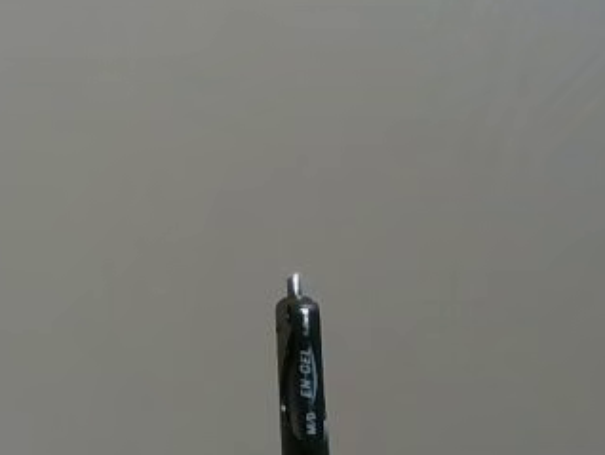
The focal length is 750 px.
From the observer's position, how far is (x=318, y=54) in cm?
29.0

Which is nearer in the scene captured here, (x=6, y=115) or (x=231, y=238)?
(x=231, y=238)

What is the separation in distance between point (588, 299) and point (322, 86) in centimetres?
12.3

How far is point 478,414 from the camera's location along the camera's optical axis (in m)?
0.26

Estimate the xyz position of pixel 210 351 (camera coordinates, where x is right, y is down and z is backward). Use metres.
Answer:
(-0.035, 0.047, -0.283)

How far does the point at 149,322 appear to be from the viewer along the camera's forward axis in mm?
291

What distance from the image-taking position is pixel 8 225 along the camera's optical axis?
31.4cm

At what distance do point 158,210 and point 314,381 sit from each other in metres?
0.15

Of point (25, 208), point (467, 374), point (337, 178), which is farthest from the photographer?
point (25, 208)

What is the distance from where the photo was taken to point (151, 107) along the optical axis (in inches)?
12.01

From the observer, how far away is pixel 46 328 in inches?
11.88

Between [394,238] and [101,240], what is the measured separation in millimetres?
118

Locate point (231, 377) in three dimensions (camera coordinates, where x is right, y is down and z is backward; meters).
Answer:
(-0.027, 0.057, -0.279)

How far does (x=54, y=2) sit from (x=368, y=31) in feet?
0.46

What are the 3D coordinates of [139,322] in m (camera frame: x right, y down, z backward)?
(-0.064, 0.037, -0.292)

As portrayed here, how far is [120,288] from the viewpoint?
29.6cm

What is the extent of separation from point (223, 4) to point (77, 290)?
129 mm

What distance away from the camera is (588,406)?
9.71 inches

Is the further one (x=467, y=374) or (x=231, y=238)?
(x=231, y=238)

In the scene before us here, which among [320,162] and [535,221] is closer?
[535,221]

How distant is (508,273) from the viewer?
0.26 m

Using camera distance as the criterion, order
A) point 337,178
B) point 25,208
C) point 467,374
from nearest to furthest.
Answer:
point 467,374 < point 337,178 < point 25,208

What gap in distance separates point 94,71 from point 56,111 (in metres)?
0.02
